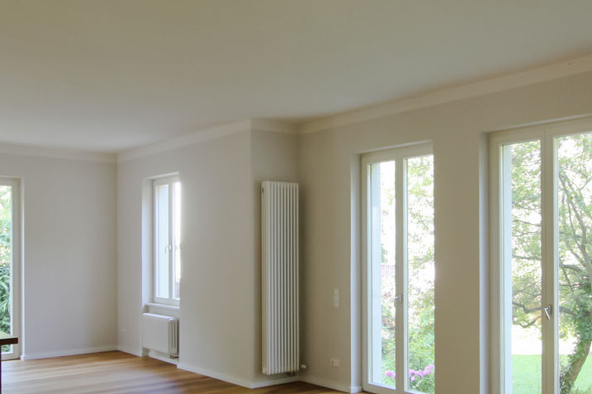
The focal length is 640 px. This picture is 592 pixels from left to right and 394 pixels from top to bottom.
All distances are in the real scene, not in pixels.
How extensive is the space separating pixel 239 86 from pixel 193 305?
2794 millimetres

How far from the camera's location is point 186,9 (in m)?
3.42

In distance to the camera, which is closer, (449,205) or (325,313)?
(449,205)

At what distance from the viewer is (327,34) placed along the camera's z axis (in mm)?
3797

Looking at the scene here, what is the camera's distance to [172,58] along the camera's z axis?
4256mm

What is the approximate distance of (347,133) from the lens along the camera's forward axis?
19.5 feet

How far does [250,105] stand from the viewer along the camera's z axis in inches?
221

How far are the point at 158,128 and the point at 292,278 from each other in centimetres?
206

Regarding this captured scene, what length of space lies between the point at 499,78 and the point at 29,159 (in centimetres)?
561

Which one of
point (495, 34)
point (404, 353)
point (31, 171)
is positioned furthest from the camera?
point (31, 171)

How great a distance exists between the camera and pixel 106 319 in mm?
8277

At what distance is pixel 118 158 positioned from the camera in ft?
27.7

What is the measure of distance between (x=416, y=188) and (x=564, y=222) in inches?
53.9

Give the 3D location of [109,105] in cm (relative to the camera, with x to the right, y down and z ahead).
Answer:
(-158, -77, 560)

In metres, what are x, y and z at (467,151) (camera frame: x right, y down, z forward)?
(1.30, -0.33, 4.87)

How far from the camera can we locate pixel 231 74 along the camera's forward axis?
464cm

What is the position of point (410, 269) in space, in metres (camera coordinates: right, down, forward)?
(0.98, 0.64, 5.46)

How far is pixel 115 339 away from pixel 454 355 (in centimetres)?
502

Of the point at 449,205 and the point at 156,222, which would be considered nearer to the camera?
the point at 449,205

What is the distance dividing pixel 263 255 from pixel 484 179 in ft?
7.28

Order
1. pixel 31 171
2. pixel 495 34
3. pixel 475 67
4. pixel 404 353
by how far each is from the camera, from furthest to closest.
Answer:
pixel 31 171 → pixel 404 353 → pixel 475 67 → pixel 495 34

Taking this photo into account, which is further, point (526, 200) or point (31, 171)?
point (31, 171)

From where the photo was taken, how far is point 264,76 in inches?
184
